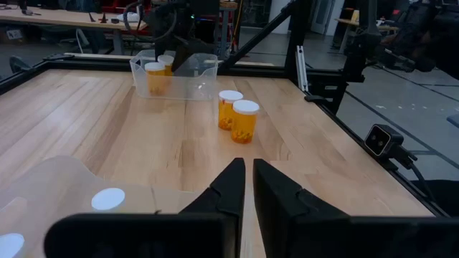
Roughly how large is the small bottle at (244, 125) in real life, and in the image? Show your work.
Actual size: about 7.7 cm
Edges: (243, 143), (246, 100)
Size in the image = sqrt((246 - 243)^2 + (143 - 100)^2) = 43 px
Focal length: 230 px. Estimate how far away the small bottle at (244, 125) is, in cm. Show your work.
Depth = focal length * actual size / size in the image = 230 * 7.7 / 43 = 41.2 cm
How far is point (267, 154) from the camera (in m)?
0.40
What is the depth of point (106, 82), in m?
0.62
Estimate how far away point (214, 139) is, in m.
0.43
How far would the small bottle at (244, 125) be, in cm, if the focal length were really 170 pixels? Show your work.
Depth = focal length * actual size / size in the image = 170 * 7.7 / 43 = 30.4 cm
